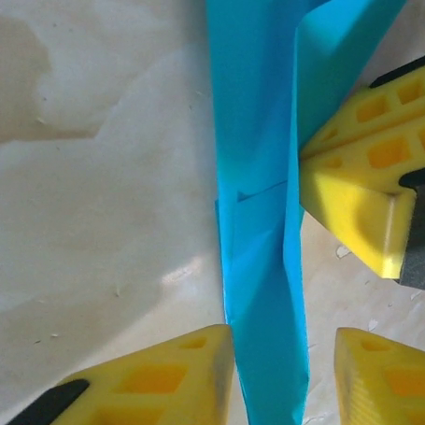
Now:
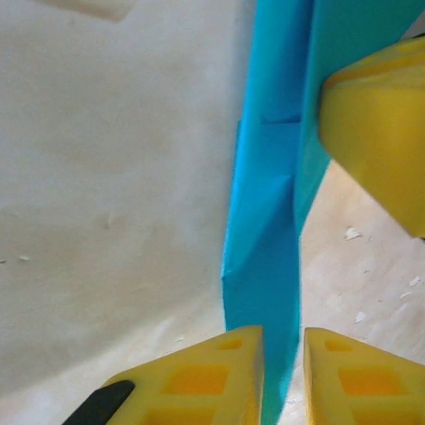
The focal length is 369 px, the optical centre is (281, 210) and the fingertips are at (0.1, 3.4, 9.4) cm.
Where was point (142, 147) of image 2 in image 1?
[133, 226]
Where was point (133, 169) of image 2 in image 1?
[129, 245]
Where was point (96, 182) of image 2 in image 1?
[100, 263]
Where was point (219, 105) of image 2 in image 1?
[191, 176]
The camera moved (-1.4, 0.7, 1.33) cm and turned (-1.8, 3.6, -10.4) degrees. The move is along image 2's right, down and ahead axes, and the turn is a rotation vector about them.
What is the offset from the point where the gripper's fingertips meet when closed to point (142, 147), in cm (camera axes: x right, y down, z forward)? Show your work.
Same point in image 1: (133, 226)
Lens distortion: small
With the camera's turn undone = (133, 226) rotated by (1.8, -3.6, 10.4) degrees = (106, 185)
Shift in y = 185 - 147 = 38 px
Pixels from centre = 185 - 210 = -25 px
Depth = (focal length * move down - pixels from centre * move ahead) / shift = (369 * 0.7 - (-25) * 1.33) / 38 = (258.3 - (-33.25)) / 38 = 291.55 / 38 = 7.7 cm
Right of the camera = (x - centre x) * depth / focal length = (142 - 281) * 7.7 / 369 = -2.9 cm
Down from the camera = (y - centre y) * depth / focal length = (147 - 210) * 7.7 / 369 = -1.3 cm
From the fingertips = (right, down, depth) - fingertips = (-2.9, -1.3, 7.7) - (0.1, 3.4, 9.4) = (-3.0, -4.7, -1.7) cm
Between the fingers? no
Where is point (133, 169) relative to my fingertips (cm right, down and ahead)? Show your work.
Same point in image 1: (129, 245)
Lens distortion: small
With the camera's turn undone = (129, 245) rotated by (1.8, -3.6, 10.4) degrees = (99, 203)
Shift in x = 99 - 133 = -34 px
Pixels from centre = 99 - 281 = -182 px
Depth = (focal length * move right - pixels from centre * move ahead) / shift = (369 * (-1.4) - (-182) * 1.33) / (-34) = (-516.6 - (-242.06)) / (-34) = -274.54 / (-34) = 8.1 cm
Right of the camera = (x - centre x) * depth / focal length = (133 - 281) * 8.1 / 369 = -3.2 cm
Down from the camera = (y - centre y) * depth / focal length = (169 - 210) * 8.1 / 369 = -0.9 cm
From the fingertips = (right, down, depth) - fingertips = (-3.2, -0.9, 8.1) - (0.1, 3.4, 9.4) = (-3.3, -4.3, -1.3) cm
Between the fingers? no
